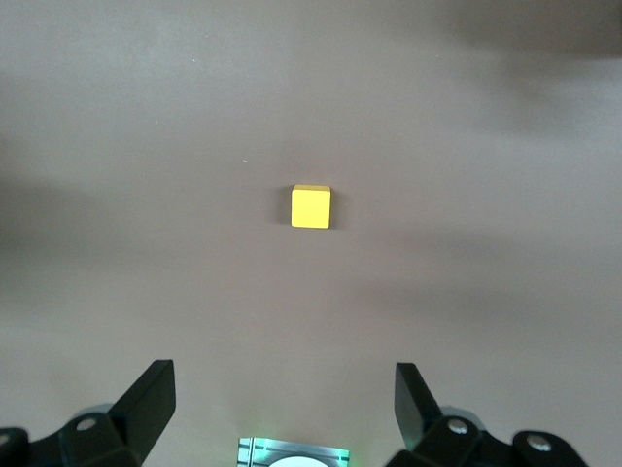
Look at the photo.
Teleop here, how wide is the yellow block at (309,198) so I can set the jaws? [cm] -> 5.0 centimeters
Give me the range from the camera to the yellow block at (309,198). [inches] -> 19.7 inches
